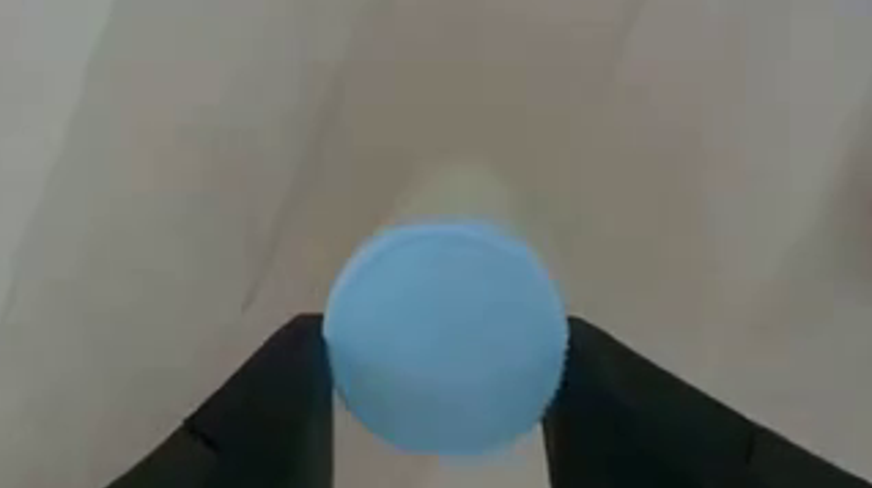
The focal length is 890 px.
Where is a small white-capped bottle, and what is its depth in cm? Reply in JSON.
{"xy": [440, 333], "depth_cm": 9.5}
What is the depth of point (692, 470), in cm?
6.7
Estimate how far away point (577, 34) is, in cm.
17.0
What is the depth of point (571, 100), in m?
0.172
